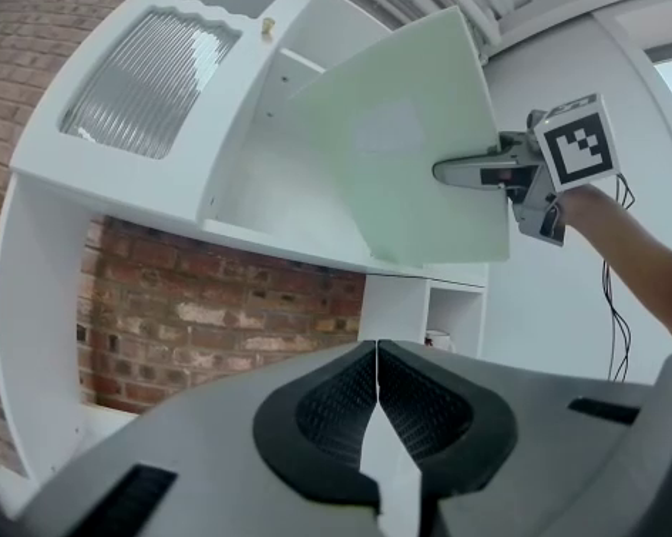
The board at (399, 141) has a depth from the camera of 21.8 centimeters.
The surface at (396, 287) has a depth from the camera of 50.4 centimeters.
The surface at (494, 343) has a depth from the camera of 73.8 centimeters.
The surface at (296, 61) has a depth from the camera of 28.0 centimeters.
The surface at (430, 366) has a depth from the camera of 7.5 centimeters.
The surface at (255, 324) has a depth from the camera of 57.9 centimeters.
